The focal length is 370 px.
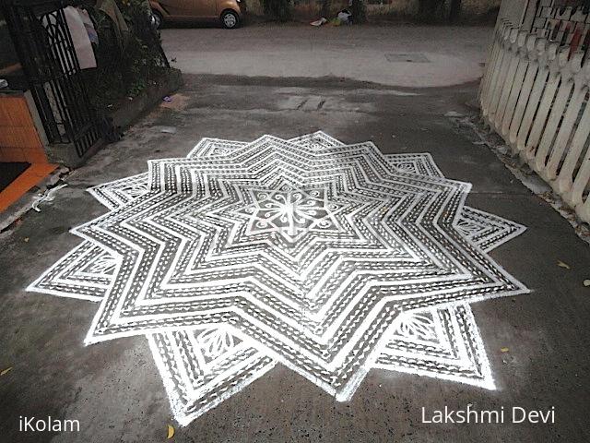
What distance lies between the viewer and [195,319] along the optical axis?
89.1 inches

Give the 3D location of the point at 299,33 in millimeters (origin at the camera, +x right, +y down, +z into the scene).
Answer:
(129, -5823, 11508)

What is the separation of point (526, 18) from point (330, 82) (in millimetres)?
3209

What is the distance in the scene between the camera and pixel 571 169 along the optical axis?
119 inches

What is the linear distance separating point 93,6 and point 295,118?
3.02 meters

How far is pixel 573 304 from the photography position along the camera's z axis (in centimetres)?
232

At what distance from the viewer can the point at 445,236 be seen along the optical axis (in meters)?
2.93

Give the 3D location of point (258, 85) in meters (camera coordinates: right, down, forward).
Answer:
(-0.67, -2.49, 6.79)

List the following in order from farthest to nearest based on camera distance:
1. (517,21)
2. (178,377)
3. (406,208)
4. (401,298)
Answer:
(517,21), (406,208), (401,298), (178,377)

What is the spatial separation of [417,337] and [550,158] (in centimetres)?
225

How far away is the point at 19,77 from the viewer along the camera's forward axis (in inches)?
154

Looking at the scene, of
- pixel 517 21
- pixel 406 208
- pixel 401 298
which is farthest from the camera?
pixel 517 21

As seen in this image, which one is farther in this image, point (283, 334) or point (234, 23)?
point (234, 23)

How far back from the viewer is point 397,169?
394cm

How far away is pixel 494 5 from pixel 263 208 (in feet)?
45.3

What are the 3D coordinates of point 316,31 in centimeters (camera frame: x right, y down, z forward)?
(69, -600, 1175)

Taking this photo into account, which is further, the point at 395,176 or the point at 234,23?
the point at 234,23

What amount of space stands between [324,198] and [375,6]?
12256 mm

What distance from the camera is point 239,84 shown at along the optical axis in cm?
684

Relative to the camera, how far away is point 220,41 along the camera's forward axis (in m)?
10.6

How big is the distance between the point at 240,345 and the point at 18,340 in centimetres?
129

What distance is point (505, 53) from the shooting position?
4.20m

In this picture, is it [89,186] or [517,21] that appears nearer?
[89,186]
